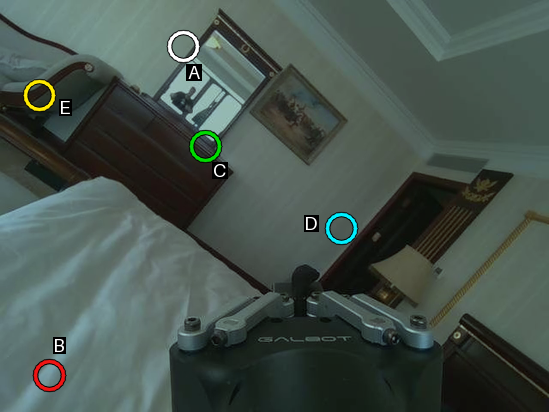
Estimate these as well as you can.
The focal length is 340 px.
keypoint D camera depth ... 3.62 metres
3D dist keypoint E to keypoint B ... 2.30 metres
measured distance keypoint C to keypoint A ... 0.91 metres
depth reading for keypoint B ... 0.49 metres
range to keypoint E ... 2.18 metres
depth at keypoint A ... 2.89 metres
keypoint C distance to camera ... 2.79 metres
